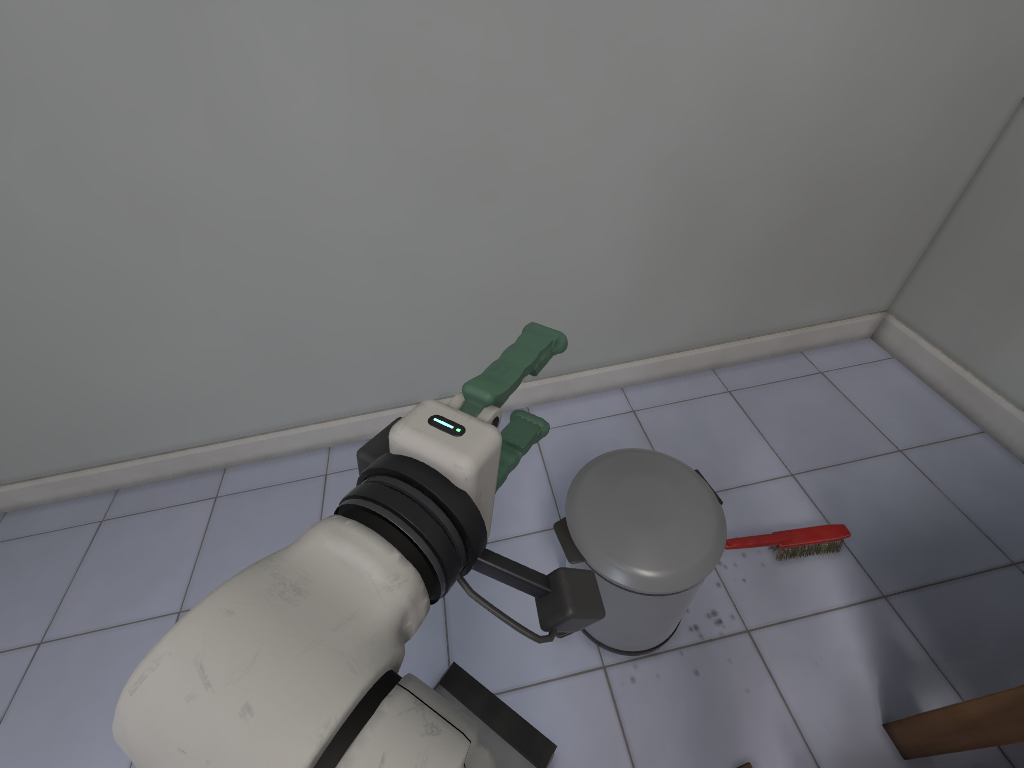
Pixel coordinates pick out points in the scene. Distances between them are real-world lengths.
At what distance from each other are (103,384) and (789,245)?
1.72 meters

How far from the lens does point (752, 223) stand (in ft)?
3.50

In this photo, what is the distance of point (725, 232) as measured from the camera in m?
1.07

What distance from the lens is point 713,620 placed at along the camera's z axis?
909 mm

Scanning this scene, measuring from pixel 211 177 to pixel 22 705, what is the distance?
3.739 ft

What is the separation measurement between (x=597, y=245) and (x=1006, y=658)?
3.703 feet

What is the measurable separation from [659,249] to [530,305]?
0.34 meters

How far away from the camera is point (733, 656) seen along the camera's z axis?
86.2 centimetres

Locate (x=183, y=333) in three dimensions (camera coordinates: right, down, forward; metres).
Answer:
(-0.734, -0.113, 0.982)

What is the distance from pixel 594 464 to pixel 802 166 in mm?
839

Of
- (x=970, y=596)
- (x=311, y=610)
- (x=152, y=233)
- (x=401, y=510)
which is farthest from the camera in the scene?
(x=970, y=596)

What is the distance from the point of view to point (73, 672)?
94.1 centimetres

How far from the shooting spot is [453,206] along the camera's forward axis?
900 millimetres

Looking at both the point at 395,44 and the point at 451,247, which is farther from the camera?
the point at 451,247

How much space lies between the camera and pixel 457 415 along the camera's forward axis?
0.21 meters

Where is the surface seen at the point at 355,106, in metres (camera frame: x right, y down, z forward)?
(-0.267, -0.474, 0.750)

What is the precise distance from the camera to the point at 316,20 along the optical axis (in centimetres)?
66.6

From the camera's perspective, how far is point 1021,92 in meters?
0.96

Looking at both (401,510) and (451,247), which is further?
(451,247)

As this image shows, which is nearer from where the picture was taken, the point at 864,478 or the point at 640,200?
the point at 640,200

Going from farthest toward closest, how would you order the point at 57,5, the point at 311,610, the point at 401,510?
the point at 57,5 > the point at 401,510 > the point at 311,610

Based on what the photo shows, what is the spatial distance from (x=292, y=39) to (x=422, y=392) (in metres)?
0.80

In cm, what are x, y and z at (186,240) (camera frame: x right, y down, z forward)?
(-62.8, -27.7, 84.8)
